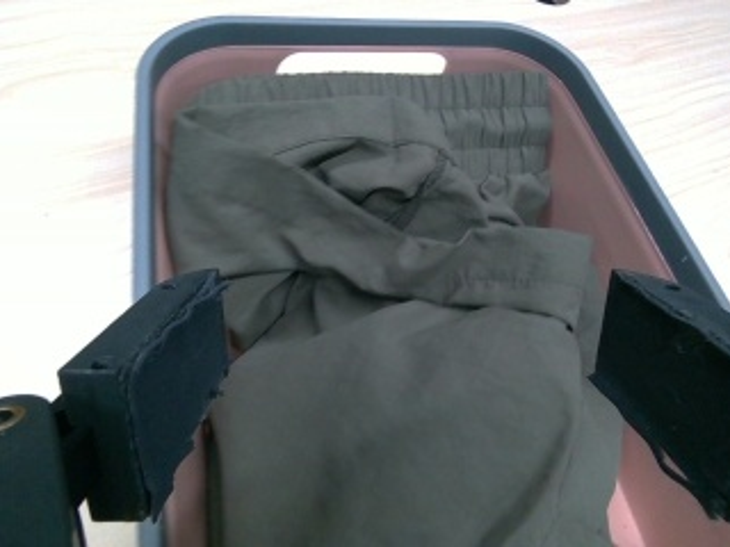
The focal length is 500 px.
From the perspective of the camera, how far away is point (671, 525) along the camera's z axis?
0.662ft

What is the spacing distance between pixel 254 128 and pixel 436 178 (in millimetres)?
71

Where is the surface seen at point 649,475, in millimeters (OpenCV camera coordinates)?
(123, 87, 211)

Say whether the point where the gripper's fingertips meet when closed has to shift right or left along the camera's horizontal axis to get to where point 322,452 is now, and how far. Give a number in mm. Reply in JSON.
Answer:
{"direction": "left", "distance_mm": 24}

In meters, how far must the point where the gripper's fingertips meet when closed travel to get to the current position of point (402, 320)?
0.064

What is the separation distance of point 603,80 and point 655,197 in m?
0.224

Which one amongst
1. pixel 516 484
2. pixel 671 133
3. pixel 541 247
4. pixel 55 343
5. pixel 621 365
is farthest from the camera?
pixel 671 133

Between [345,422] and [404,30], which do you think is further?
[404,30]

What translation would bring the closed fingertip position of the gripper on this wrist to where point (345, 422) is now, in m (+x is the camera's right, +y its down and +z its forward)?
(-0.017, 0.038, 0.039)

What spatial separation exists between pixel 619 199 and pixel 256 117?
0.154 meters

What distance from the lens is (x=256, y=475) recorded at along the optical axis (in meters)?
0.153

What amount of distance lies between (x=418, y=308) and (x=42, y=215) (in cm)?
19.5

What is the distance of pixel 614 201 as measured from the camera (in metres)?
0.213

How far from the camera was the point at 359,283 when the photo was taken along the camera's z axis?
18.7 cm

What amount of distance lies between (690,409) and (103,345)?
0.281 feet

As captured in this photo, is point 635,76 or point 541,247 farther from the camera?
point 635,76

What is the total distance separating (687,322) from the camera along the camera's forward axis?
0.073 m

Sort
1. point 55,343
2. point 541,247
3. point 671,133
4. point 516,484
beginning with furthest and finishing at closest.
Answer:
point 671,133 > point 55,343 > point 541,247 > point 516,484

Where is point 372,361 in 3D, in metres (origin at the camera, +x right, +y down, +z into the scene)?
(0.003, 0.029, 0.163)

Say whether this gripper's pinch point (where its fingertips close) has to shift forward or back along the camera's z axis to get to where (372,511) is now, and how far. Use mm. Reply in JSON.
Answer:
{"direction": "forward", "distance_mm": 24}

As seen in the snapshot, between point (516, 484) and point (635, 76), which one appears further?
point (635, 76)

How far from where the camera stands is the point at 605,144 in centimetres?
21.9

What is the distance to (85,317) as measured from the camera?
224 mm

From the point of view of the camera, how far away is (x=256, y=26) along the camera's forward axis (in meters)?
0.208

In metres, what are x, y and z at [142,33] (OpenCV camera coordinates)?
(-0.143, -0.155, 0.319)

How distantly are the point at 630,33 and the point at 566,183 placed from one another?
271mm

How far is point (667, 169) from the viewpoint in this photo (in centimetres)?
33.9
